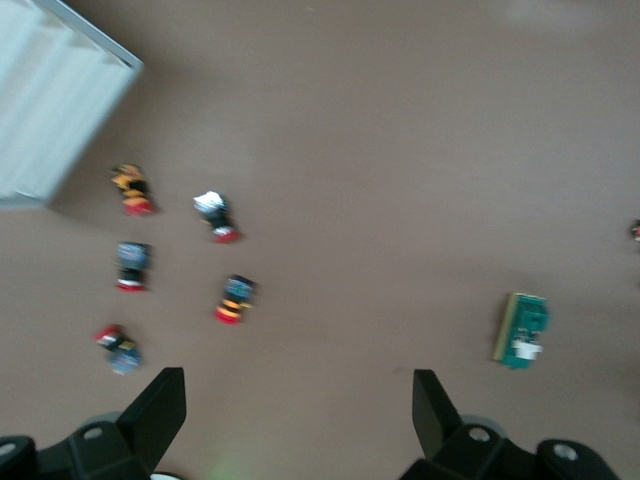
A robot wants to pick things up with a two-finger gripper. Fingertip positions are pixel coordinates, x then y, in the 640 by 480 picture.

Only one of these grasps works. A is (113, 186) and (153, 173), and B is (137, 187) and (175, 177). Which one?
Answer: A

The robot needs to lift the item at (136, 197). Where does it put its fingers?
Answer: [[130, 162], [147, 217]]

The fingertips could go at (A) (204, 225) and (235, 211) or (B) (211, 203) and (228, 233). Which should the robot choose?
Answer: A

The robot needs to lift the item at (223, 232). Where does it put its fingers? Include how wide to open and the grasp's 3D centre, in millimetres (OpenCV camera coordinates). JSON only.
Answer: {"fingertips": [[205, 225], [234, 210]], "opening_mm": 53, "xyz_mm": [-165, -43, 622]}

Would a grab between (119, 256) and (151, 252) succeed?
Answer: Yes

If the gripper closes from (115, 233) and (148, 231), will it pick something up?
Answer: No

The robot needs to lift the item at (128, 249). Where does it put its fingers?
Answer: [[113, 252], [154, 282]]

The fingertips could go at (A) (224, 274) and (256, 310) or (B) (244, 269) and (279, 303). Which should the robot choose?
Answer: A

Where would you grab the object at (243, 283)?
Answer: [[222, 292], [254, 305]]

